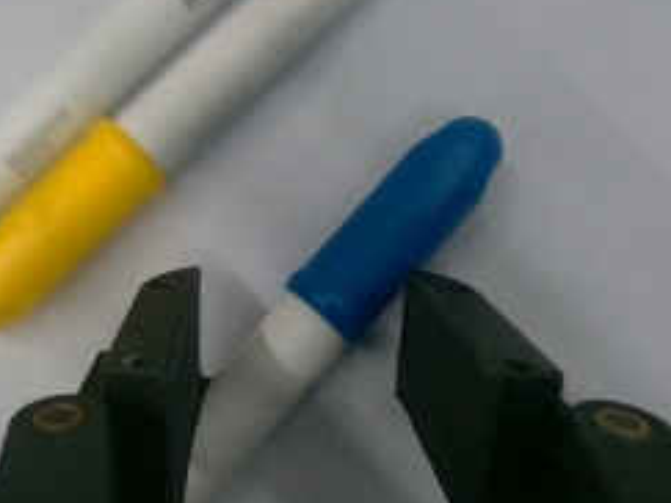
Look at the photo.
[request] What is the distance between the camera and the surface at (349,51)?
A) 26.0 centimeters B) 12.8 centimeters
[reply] B) 12.8 centimeters
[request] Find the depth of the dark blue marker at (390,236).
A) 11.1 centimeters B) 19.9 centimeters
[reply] A) 11.1 centimeters
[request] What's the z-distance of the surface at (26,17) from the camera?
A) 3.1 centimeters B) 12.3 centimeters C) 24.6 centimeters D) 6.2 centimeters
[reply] B) 12.3 centimeters
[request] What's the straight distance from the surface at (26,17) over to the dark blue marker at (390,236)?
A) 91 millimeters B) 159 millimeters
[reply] A) 91 millimeters
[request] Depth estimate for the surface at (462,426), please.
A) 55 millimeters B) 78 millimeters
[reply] B) 78 millimeters
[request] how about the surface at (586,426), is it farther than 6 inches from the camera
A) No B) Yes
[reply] A) No
